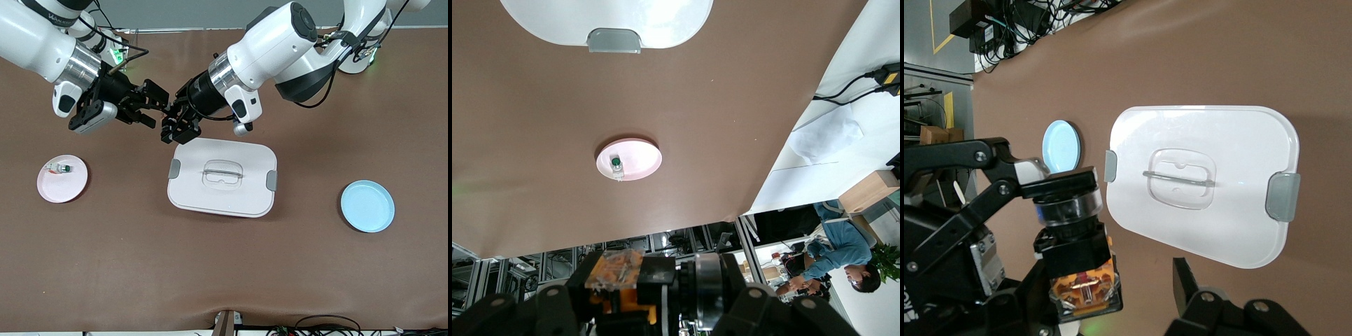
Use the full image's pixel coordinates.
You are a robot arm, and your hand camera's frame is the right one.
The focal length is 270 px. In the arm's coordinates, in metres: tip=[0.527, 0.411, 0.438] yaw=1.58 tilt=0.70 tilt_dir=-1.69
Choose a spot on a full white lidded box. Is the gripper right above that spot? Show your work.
Full white lidded box: at (1205, 197)
Going straight down, the gripper lands at: (1111, 267)
Error right in the image ≈ -0.068 m, after correcting for the viewing angle (in raw pixels, the point is right of the landing spot)
Error up in the image ≈ 0.006 m
Image right, in the arm's axes = (cos(yaw), sin(yaw)) = (cos(1.58), sin(1.58)) = (-0.009, 1.000)
Image up, in the arm's axes = (-sin(yaw), cos(yaw)) = (-1.000, -0.009)
Move = error right × image right + error up × image up = -0.068 × (-0.009, 1.000) + 0.006 × (-1.000, -0.009) = (-0.005, -0.068) m
Goal = tip + move = (0.527, 0.411) + (-0.005, -0.068) = (0.522, 0.343) m
Distance to move = √((-0.005)² + (-0.068)²) = 0.068 m
Lined up (within 0.02 m)? 0.068 ≥ 0.02, so no
